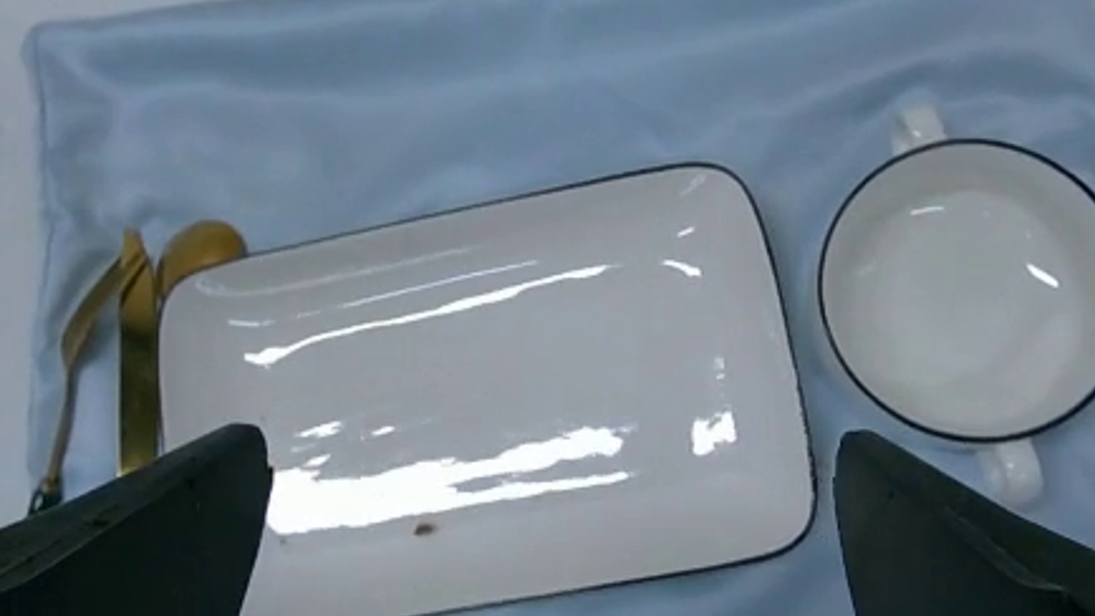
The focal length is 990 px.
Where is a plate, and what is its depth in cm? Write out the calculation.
Location: (531, 397)
Endpoints: (443, 214), (519, 596)
Size in pixels = √((519 − 443)² + (596 − 214)²) = 389 px
True size ≈ 15.3 cm
Distance from the camera = focal length × true size / size in pixels = 990 × 15.3 / 389 = 38.9 cm
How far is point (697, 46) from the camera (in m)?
0.413
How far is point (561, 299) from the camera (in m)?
0.395
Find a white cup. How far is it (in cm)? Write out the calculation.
Location: (975, 266)
Endpoints: (897, 418), (1059, 168)
Size in pixels = √((1059 − 897)² + (418 − 168)²) = 298 px
True size ≈ 10.5 cm
Distance from the camera = focal length × true size / size in pixels = 990 × 10.5 / 298 = 34.9 cm
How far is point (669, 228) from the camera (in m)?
0.389
